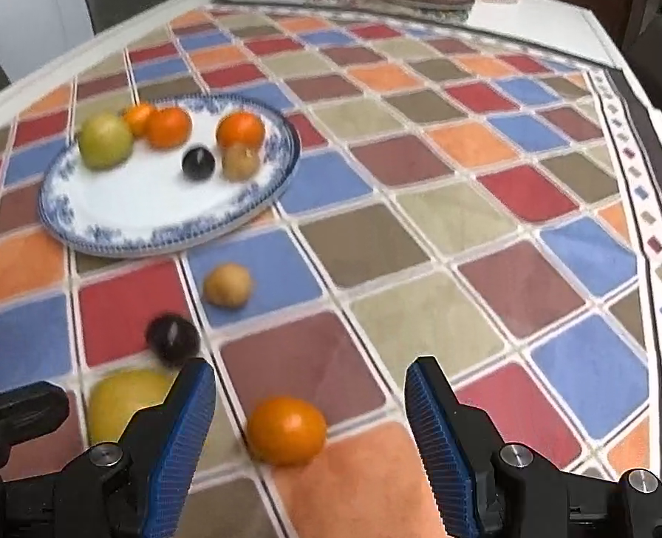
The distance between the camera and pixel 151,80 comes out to 48 centimetres.
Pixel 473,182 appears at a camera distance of 34 centimetres.
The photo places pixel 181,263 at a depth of 28 centimetres.
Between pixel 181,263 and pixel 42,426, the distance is 18 centimetres.
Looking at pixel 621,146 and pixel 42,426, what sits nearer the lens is pixel 42,426.
